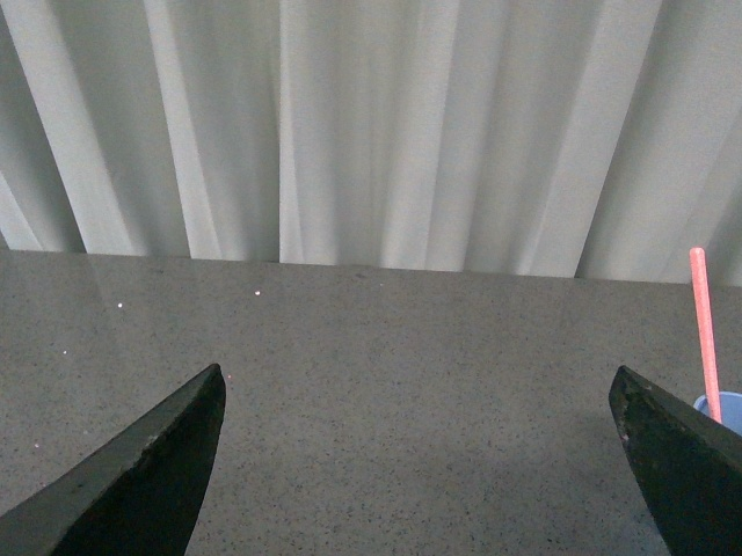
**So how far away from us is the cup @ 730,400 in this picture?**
About 338 millimetres.

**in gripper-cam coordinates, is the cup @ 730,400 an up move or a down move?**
Shift down.

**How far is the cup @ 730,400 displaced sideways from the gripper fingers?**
It's 258 millimetres right.

